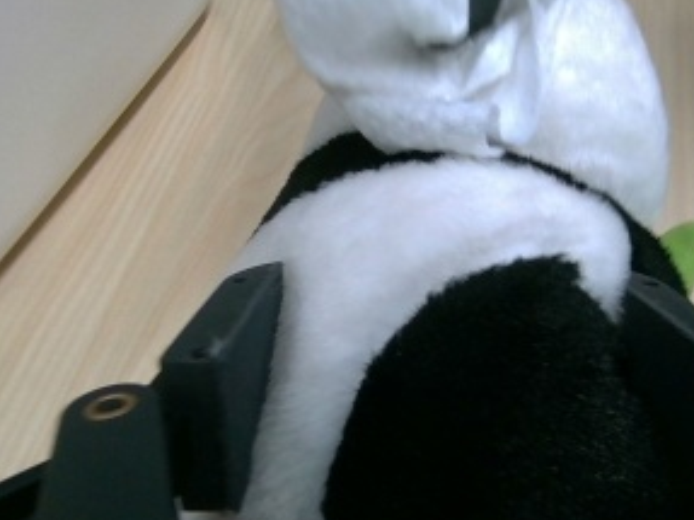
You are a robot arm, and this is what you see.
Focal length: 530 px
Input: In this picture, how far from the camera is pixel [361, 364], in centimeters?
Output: Close to 10.6 cm.
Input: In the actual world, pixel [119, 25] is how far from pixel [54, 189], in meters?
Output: I'd say 0.085 m.
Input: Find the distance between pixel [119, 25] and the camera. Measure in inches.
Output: Close to 10.2 in.
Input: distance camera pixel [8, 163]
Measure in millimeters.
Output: That's 229 mm.
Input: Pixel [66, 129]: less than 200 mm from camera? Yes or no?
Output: no
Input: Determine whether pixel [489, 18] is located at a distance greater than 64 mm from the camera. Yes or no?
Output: yes
